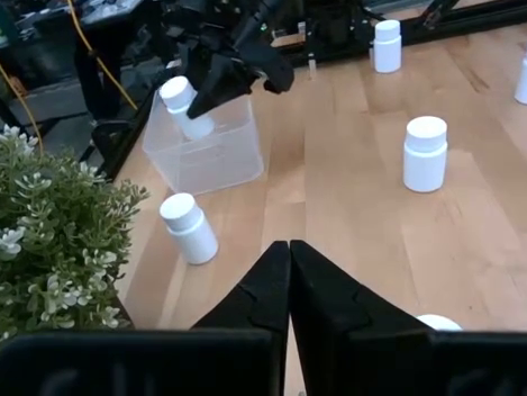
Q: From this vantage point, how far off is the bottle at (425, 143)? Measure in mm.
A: The camera is 342 mm from the bottle at (425, 143).
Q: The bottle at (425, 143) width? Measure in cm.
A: That'd be about 4 cm.
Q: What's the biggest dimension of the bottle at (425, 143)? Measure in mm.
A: I'd say 77 mm.
